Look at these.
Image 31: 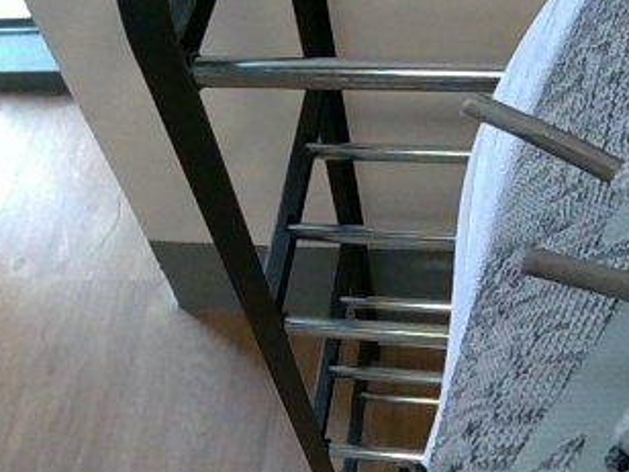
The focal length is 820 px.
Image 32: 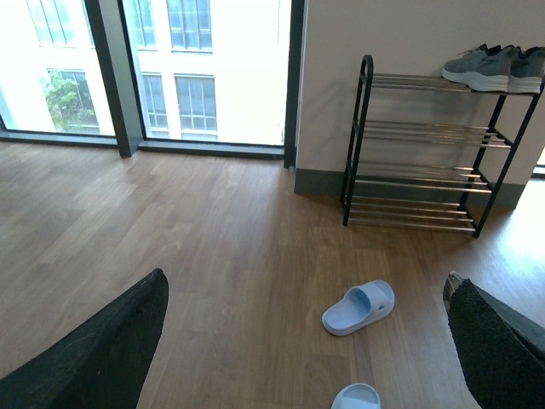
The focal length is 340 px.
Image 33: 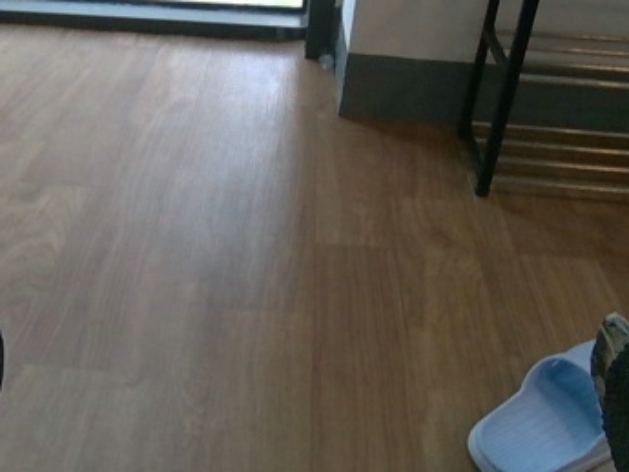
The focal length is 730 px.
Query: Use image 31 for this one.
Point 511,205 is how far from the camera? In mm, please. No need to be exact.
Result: ~110 mm
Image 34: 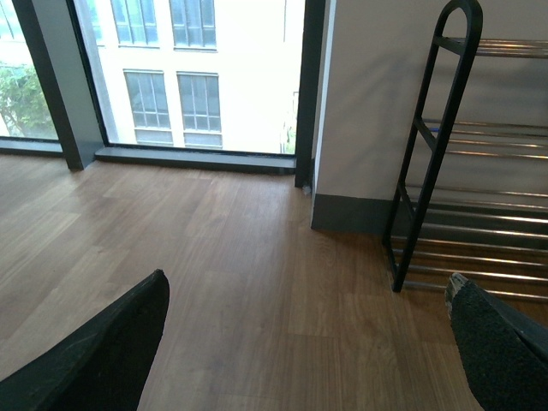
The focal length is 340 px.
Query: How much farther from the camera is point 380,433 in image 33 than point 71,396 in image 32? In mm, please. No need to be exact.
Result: 672 mm
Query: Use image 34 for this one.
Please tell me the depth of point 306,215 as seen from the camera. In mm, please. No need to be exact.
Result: ~1052 mm
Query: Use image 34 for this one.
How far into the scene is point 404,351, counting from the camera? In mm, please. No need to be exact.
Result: ~655 mm
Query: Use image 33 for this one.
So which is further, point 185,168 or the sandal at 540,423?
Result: point 185,168
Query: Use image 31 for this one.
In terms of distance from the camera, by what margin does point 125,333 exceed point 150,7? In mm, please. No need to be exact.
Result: ~563 mm
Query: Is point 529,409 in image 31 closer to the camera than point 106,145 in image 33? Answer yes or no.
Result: yes
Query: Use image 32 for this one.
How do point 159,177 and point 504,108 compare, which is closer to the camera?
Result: point 504,108
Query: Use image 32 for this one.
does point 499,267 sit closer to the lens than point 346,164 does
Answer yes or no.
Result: yes
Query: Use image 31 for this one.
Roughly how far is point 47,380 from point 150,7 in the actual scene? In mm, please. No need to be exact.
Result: ~622 mm
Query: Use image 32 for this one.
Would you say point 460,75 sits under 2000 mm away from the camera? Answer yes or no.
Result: yes
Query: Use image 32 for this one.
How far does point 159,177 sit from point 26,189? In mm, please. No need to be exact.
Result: ~493 mm
